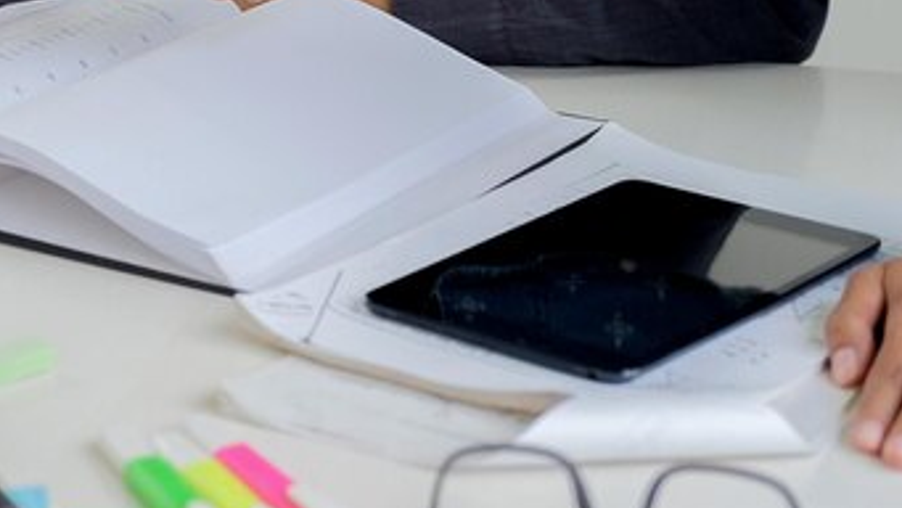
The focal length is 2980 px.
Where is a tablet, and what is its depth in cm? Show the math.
Position in the image: (617, 276)
Edge pixels: (379, 313), (876, 244)
Span in the image = sqrt((876 - 379)^2 + (313 - 244)^2) = 502 px
Physical span: about 19.6 cm
Distance from the camera = focal length * physical span / span in the image = 2980 * 19.6 / 502 = 116.4 cm
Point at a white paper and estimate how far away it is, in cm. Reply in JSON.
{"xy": [577, 408], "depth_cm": 106.8}
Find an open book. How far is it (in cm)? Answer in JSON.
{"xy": [138, 128], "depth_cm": 126.0}
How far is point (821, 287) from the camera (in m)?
1.173
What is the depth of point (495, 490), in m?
1.039
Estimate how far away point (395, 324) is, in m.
1.133
